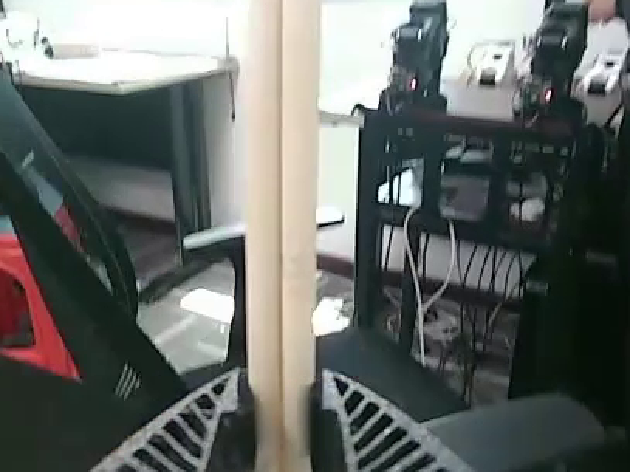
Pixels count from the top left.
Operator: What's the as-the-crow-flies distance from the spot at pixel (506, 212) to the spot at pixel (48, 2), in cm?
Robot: Straight line: 157.0 centimeters.
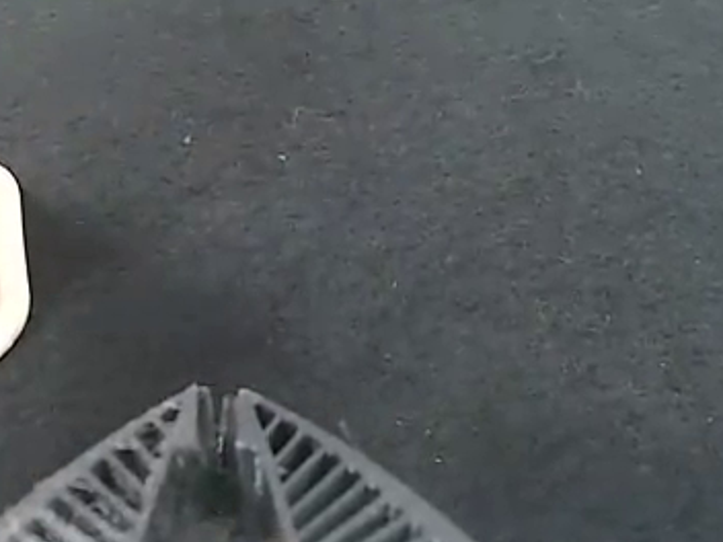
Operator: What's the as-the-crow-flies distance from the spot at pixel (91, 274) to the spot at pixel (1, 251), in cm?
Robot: Straight line: 2.3 centimeters.
